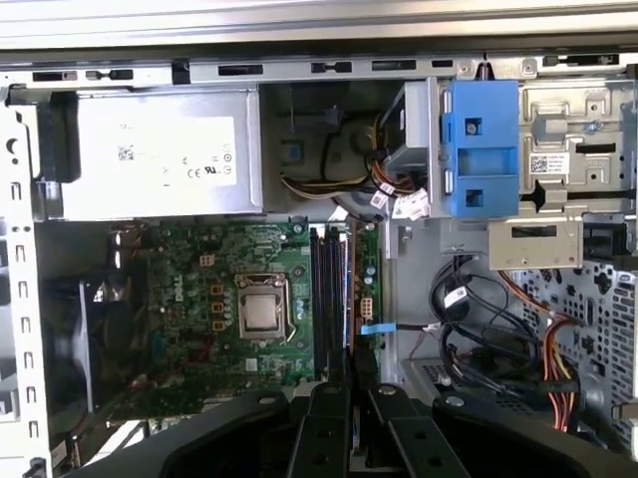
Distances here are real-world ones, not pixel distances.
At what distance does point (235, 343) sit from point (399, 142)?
25.8 centimetres

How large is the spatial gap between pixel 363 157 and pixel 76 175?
0.254m

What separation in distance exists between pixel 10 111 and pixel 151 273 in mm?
200

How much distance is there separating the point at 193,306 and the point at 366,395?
317 millimetres

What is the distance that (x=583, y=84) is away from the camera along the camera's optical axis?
24.2 centimetres

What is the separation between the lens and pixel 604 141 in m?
0.245

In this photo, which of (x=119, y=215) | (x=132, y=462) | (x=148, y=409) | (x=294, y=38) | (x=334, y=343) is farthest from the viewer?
(x=334, y=343)

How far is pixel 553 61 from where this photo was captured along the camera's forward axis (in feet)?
0.772

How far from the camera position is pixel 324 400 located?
0.357 feet

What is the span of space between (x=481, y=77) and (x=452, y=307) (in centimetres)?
21.8

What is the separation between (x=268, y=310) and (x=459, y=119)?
0.253 m

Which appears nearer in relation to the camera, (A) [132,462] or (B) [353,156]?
(A) [132,462]

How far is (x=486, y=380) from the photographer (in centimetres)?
33.2

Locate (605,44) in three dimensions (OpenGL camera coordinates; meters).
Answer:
(0.170, 0.119, -0.232)

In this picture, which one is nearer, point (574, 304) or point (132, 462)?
point (132, 462)

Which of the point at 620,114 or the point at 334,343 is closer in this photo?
the point at 620,114

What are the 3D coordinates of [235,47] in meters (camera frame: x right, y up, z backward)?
(-0.049, 0.116, -0.231)

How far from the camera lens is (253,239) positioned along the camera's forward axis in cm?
39.6

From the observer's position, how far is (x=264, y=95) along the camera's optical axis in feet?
0.851

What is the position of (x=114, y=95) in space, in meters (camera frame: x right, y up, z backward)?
(-0.129, 0.093, -0.244)

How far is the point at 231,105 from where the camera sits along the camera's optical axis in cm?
24.7

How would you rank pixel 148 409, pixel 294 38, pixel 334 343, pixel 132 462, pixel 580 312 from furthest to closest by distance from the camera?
pixel 334 343 > pixel 148 409 > pixel 580 312 > pixel 294 38 > pixel 132 462

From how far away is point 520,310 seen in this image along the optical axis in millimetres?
407
